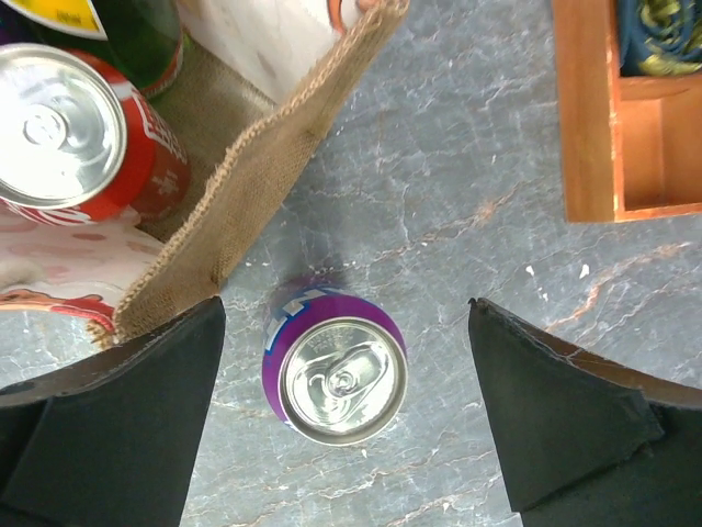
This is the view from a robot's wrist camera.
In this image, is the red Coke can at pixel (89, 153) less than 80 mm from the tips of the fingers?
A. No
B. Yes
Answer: A
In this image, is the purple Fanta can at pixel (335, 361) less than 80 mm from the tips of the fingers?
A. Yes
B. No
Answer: A
